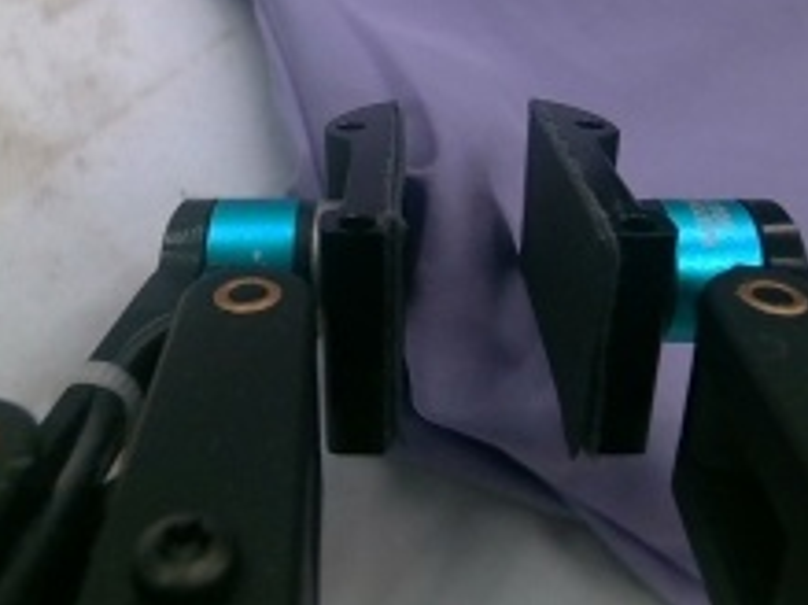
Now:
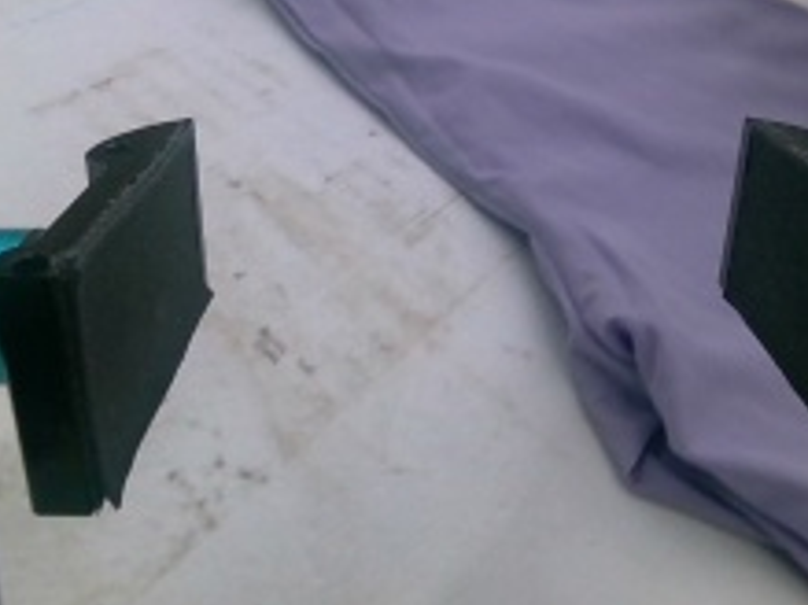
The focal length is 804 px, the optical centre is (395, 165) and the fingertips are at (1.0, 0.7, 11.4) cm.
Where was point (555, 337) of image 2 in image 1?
[276, 171]
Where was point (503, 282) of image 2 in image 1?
[208, 78]
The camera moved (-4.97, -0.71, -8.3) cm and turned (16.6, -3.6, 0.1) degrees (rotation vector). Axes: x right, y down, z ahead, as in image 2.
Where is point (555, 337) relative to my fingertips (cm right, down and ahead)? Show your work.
Same point in image 1: (276, 171)
Lens distortion: small
With the camera's turn undone = (276, 171) rotated by (-16.6, 3.6, -0.1) degrees = (324, 411)
Disparity in x = 324 - 555 = -231 px
Pixels from centre = 324 - 395 = -71 px
Depth = (focal length × move right - pixels from centre × move ahead) / disparity = (804 × (-4.97) - (-71) × (-8.3)) / (-231) = (-3995.88 - 589.3) / (-231) = -4585.18 / (-231) = 19.8 cm
Right of the camera = (x - centre x) × depth / focal length = (555 - 395) × 19.8 / 804 = 3.9 cm
Down from the camera = (y - centre y) × depth / focal length = (337 - 165) × 19.8 / 804 = 4.2 cm
Offset = (right, down, depth) - fingertips = (3.9, 4.2, 19.8) - (1.0, 0.7, 11.4) = (2.9, 3.5, 8.4) cm
Between the fingers? no
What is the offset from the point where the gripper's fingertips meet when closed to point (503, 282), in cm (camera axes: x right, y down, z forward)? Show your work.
Same point in image 1: (208, 78)
Lens distortion: small
With the camera's turn undone = (208, 78) rotated by (-16.6, 3.6, -0.1) degrees = (259, 313)
Disparity in x = 259 - 503 = -244 px
Pixels from centre = 259 - 395 = -136 px
Depth = (focal length × move right - pixels from centre × move ahead) / disparity = (804 × (-4.97) - (-136) × (-8.3)) / (-244) = (-3995.88 - 1128.8) / (-244) = -5124.68 / (-244) = 21.0 cm
Right of the camera = (x - centre x) × depth / focal length = (503 - 395) × 21.0 / 804 = 2.8 cm
Down from the camera = (y - centre y) × depth / focal length = (282 - 165) × 21.0 / 804 = 3.1 cm
Offset = (right, down, depth) - fingertips = (2.8, 3.1, 21.0) - (1.0, 0.7, 11.4) = (1.8, 2.4, 9.6) cm
Between the fingers? no
